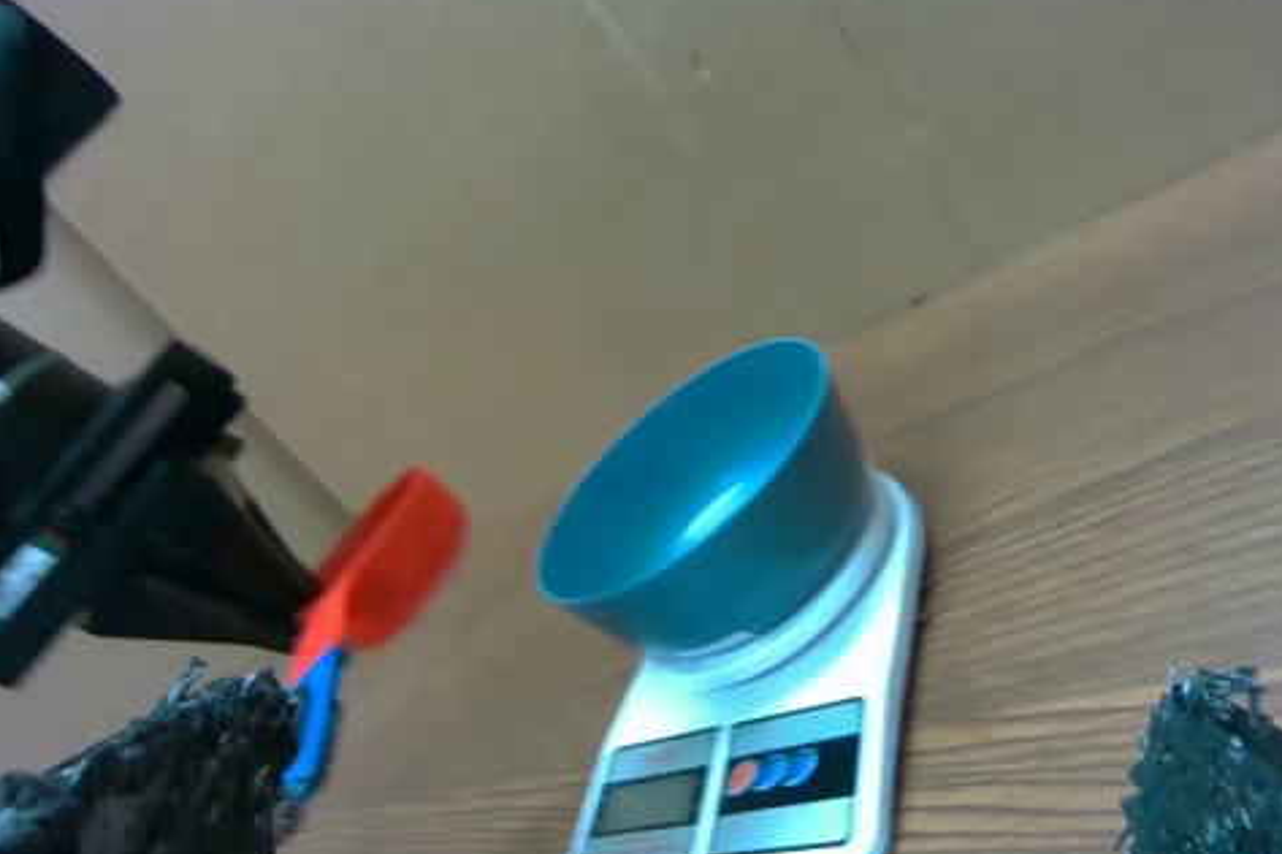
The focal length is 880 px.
I'm curious how wide the blue bowl at column 746, row 527 is.
[A] 215mm
[B] 135mm
Answer:
B
Next: the orange scoop at column 391, row 559 or the blue bowl at column 746, row 527, which is closer to the camera?
[A] the blue bowl
[B] the orange scoop
Answer:
B
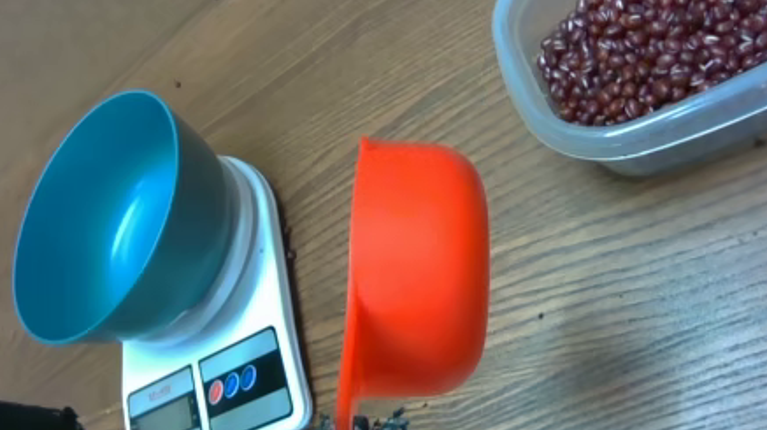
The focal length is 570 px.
Next: the orange scoop at column 416, row 311 or the blue bowl at column 129, row 220, which is closer to the camera?
[A] the blue bowl
[B] the orange scoop
Answer:
B
